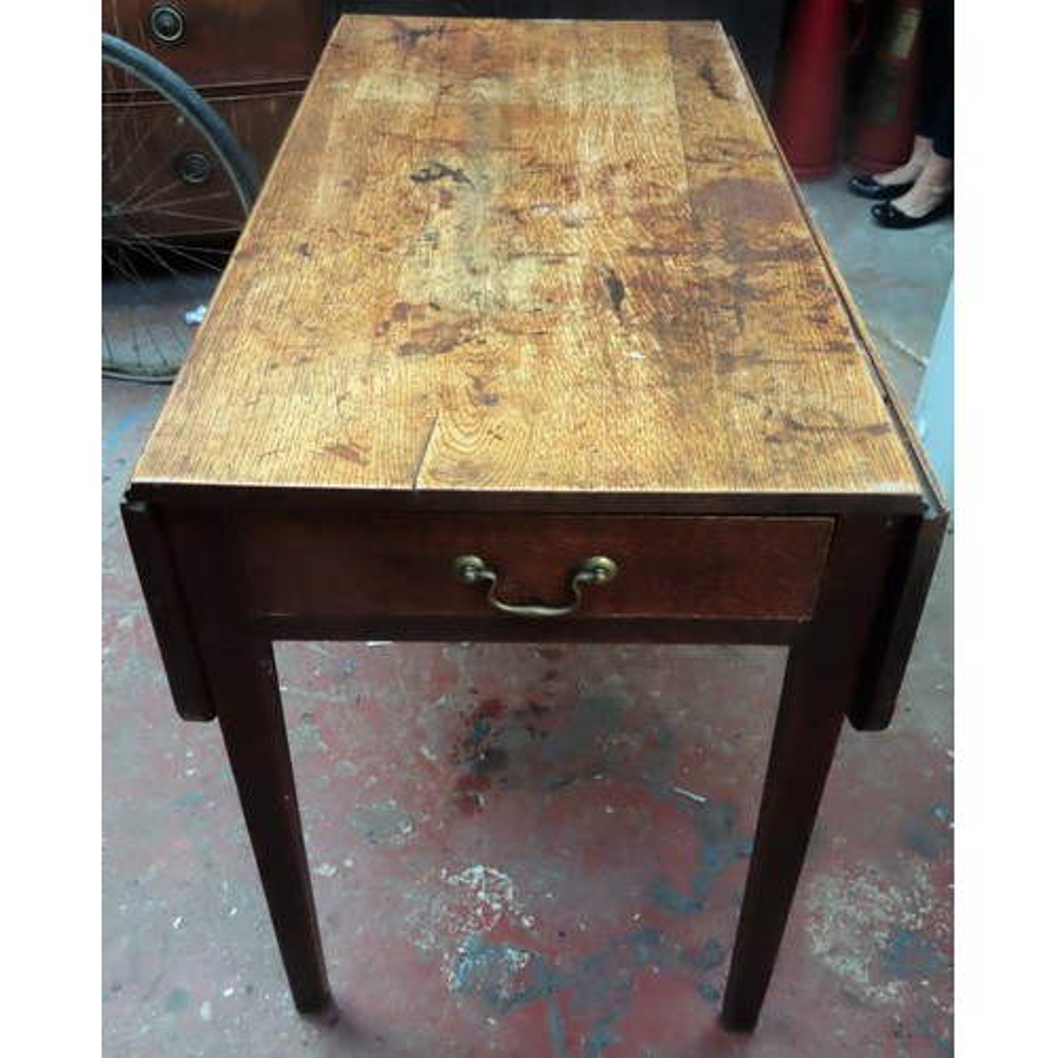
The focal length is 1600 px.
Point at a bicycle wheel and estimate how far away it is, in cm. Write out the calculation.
Position in the image: (161, 212)
Edges: (161, 64), (161, 381)
Size in pixels = 381 − 64 = 317 px
Actual size ≈ 57.7 cm
Depth = focal length × actual size ÷ size in pixels = 1600 × 57.7 ÷ 317 = 291.2 cm
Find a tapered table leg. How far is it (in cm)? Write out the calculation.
Position in the image: (805, 752)
Edges: (733, 1027), (868, 519)
Size in pixels = √((868 − 733)² + (1027 − 519)²) = 526 px
Actual size ≈ 46.7 cm
Depth = focal length × actual size ÷ size in pixels = 1600 × 46.7 ÷ 526 = 142.1 cm
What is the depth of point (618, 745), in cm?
205.5
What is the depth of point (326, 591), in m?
1.351
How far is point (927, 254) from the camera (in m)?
3.366
